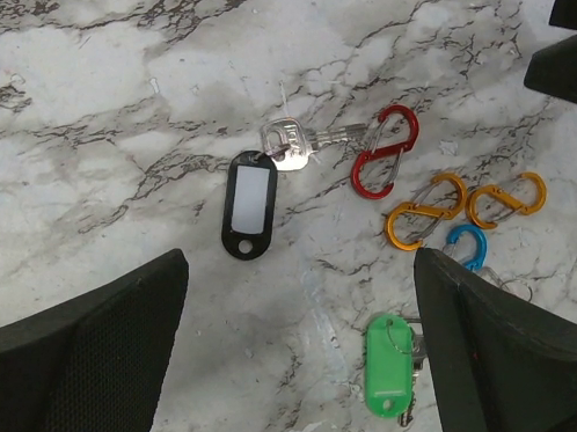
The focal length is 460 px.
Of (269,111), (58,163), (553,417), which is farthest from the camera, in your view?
(269,111)

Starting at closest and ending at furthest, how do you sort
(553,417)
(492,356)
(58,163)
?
(553,417), (492,356), (58,163)

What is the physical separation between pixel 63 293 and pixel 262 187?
9.1 cm

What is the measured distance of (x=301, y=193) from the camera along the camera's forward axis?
0.21m

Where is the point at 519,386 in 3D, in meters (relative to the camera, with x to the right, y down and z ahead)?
(0.038, 0.028, 0.072)

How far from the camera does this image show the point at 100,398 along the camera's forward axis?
0.305 feet

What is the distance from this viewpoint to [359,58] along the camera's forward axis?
0.733ft

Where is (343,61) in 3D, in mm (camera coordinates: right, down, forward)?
(27, -76, 221)

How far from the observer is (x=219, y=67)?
8.15 inches

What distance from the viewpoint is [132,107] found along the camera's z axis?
0.20 metres

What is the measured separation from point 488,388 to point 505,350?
13mm

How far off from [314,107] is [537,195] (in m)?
0.14

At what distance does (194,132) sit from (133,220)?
0.150ft

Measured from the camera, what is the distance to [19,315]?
0.18 meters

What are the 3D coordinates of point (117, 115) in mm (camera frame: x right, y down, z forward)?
(-72, -43, 196)

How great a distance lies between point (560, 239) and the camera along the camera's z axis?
0.25 meters

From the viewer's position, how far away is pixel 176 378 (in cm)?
19.6

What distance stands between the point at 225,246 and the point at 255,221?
0.02 meters

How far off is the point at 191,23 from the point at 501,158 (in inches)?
6.80

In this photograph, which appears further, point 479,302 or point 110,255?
point 110,255

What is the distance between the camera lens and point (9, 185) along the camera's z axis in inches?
7.32

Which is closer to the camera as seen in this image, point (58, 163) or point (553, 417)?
point (553, 417)

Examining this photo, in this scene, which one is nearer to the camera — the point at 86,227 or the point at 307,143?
the point at 86,227
